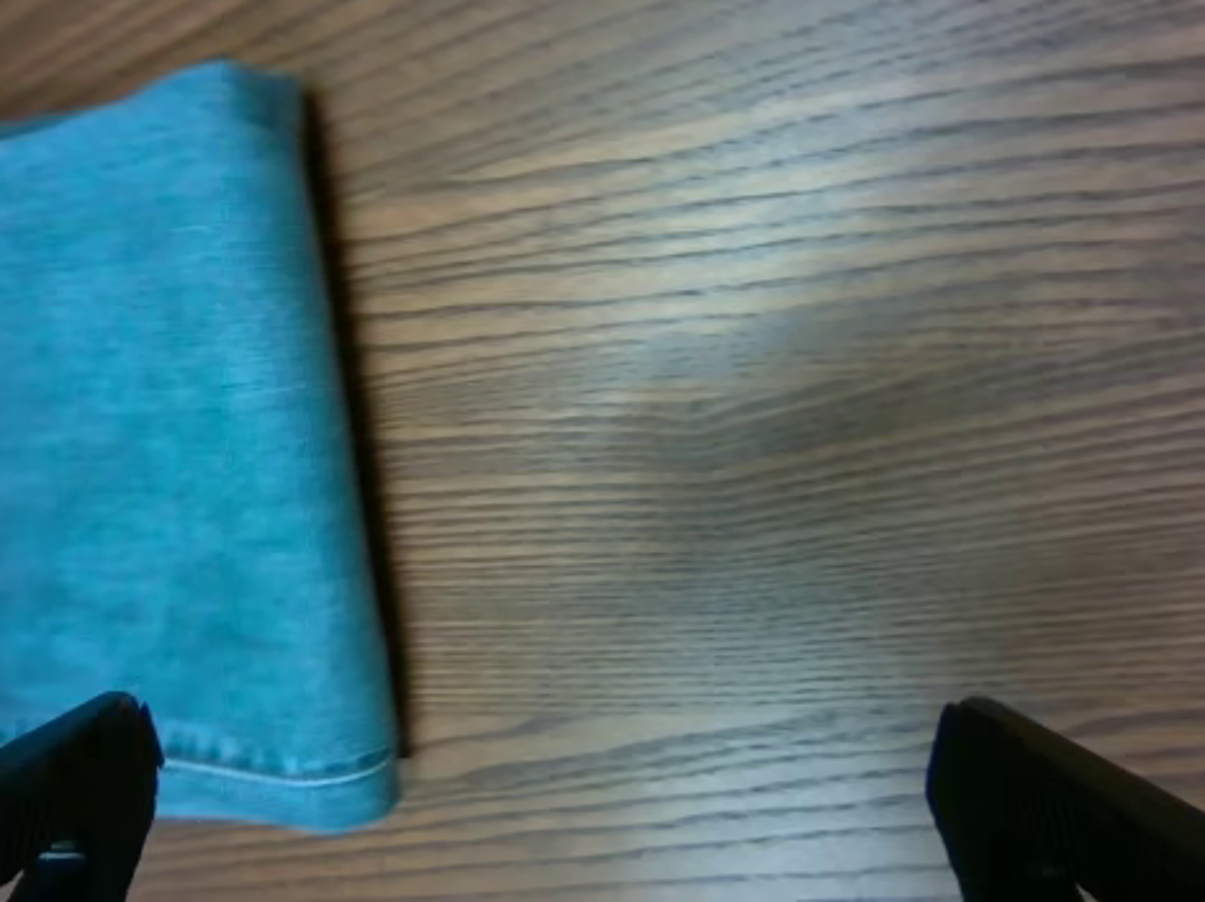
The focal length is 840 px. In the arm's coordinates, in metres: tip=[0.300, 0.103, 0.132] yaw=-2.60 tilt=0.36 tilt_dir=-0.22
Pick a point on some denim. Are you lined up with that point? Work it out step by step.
Denim: at (114, 504)
Spot straight below the gripper: (681, 471)
Gap right in the image ≈ -0.173 m
Gap up in the image ≈ -0.017 m
Image right, in the arm's axes = (cos(yaw), sin(yaw)) = (cos(-2.60), sin(-2.60)) = (-0.857, -0.516)
Image up, in the arm's axes = (-sin(yaw), cos(yaw)) = (0.516, -0.857)
Move = gap right × image right + gap up × image up = -0.173 × (-0.857, -0.516) + (-0.017) × (0.516, -0.857) = (0.139, 0.104) m
Target = tip + move = (0.300, 0.103) + (0.139, 0.104) = (0.439, 0.207) m
Length of the move = √(0.139² + 0.104²) = 0.174 m
Lined up (within 0.02 m)? 0.174 ≥ 0.02, so no
